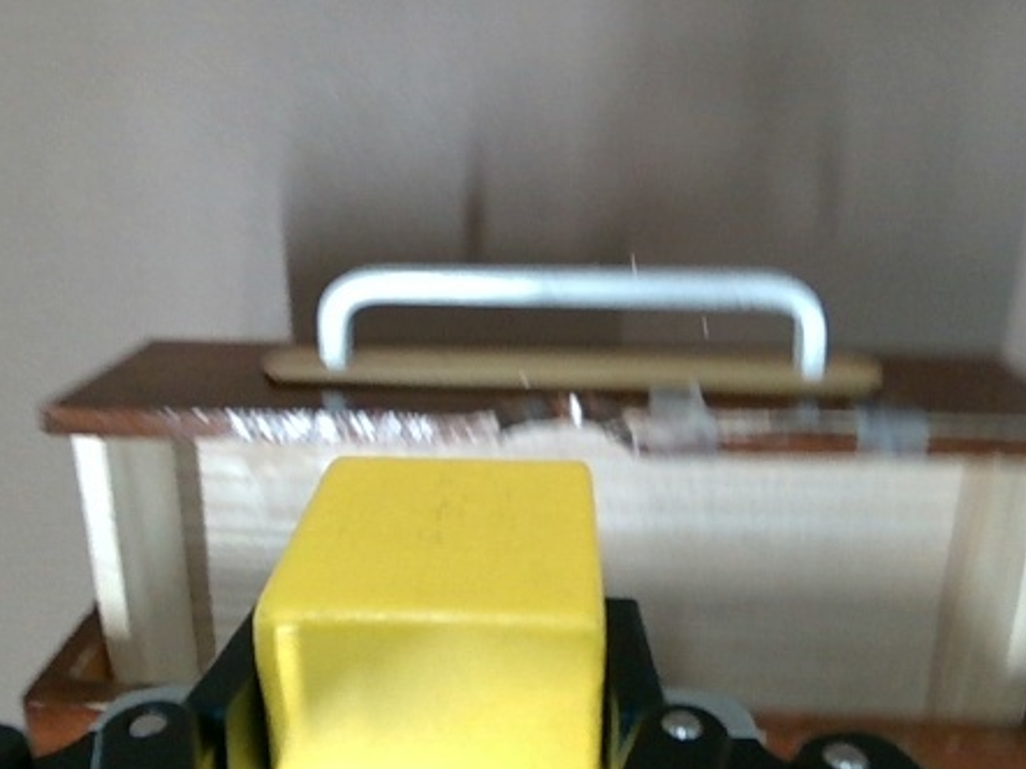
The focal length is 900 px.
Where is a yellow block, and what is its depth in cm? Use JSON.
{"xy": [429, 608], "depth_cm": 12.7}
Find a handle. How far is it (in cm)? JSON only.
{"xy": [404, 283], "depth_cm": 29.0}
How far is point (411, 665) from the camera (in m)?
0.13
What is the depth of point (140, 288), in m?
0.46
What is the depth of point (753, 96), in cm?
41.0
